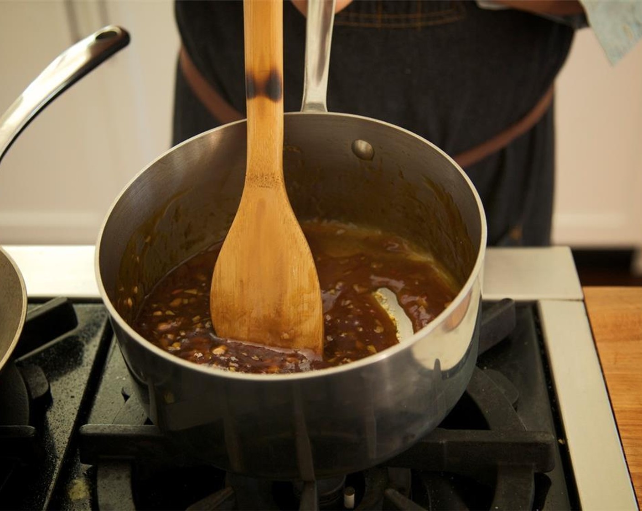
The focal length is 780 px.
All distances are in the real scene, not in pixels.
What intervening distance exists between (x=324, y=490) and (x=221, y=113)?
602mm

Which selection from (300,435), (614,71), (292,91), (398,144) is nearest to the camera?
(300,435)

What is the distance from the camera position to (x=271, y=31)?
1.84 feet

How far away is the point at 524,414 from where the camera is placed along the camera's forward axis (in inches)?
23.4

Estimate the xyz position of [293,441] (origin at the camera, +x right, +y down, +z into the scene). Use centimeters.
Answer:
(-2, 11, 46)

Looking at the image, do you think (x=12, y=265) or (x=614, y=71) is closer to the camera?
(x=12, y=265)

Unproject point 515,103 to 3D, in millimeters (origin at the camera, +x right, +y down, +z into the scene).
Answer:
(253, -197, 1013)

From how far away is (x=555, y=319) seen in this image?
26.4 inches

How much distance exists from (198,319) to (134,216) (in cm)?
11

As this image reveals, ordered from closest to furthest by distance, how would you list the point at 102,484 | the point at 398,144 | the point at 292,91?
the point at 102,484
the point at 398,144
the point at 292,91

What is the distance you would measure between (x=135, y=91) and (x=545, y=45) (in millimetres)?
984

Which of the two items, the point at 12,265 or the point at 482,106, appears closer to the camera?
the point at 12,265

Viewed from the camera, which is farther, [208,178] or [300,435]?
[208,178]

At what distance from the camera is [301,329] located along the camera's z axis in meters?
0.59

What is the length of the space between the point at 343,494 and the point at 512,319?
0.68ft

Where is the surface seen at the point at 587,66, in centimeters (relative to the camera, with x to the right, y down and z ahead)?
(53, -38, 156)

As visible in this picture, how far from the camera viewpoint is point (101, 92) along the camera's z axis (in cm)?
168

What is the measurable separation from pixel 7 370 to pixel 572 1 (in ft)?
2.36

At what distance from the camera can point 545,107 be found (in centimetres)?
105

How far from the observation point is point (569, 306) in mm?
684

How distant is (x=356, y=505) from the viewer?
0.56 metres

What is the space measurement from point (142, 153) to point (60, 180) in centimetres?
22

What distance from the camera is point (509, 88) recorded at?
3.25 ft
